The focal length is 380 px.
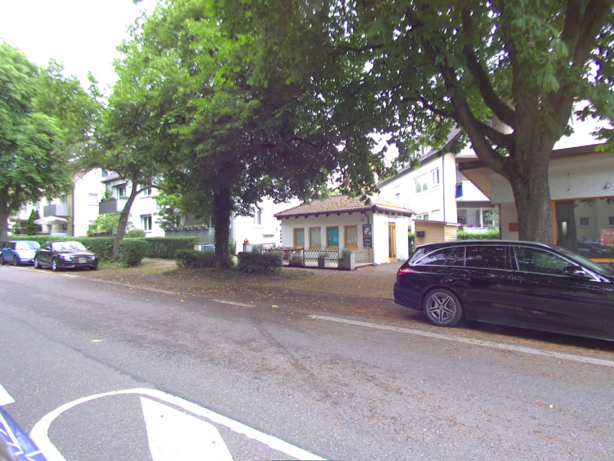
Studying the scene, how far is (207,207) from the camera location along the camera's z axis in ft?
54.8

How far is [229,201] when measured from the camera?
1462 centimetres

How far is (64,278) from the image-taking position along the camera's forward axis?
1490 centimetres

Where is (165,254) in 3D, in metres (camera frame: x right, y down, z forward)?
(-9.17, 1.48, 24.79)

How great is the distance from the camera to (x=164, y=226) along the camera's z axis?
26.7 meters

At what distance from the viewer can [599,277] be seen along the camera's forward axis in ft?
16.8

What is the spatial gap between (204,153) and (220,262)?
18.7 feet

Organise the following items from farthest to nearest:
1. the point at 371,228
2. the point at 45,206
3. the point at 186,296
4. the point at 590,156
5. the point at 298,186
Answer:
the point at 45,206
the point at 371,228
the point at 298,186
the point at 590,156
the point at 186,296

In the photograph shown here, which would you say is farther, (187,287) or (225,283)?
(225,283)

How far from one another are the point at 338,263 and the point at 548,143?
12534 millimetres

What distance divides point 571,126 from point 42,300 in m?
12.7

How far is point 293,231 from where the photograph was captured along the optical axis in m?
22.2

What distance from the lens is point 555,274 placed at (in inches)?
212

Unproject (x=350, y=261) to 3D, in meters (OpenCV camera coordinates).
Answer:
(1.85, 1.31, 16.45)

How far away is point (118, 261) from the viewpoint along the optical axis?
19779 millimetres

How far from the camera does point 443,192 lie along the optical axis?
24626 millimetres

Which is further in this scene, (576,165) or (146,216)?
(146,216)

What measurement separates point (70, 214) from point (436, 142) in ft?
134

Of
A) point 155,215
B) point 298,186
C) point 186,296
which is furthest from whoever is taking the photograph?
point 155,215

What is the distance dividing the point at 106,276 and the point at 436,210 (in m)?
19.8

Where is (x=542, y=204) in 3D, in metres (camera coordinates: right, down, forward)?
(4.91, -0.51, 7.98)

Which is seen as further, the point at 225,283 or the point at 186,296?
the point at 225,283

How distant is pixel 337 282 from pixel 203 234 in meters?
14.0
